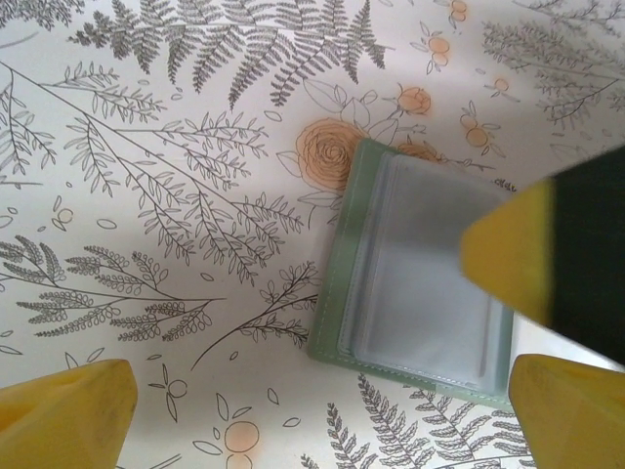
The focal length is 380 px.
Query: Of the two, the spot at pixel (336, 41) and the spot at pixel (384, 367), which one is farther back?
Result: The spot at pixel (336, 41)
Query: How far would I have to move to get from the card holder at pixel (420, 283) to the spot at pixel (390, 340) in a straight line?
Result: 2.9 cm
Query: camera to the card holder at pixel (420, 283) distance pls
Result: 16.7 cm
Query: Less than 7 cm from the camera: is that where the spot at pixel (512, 359) is? (Y/N)
Result: N
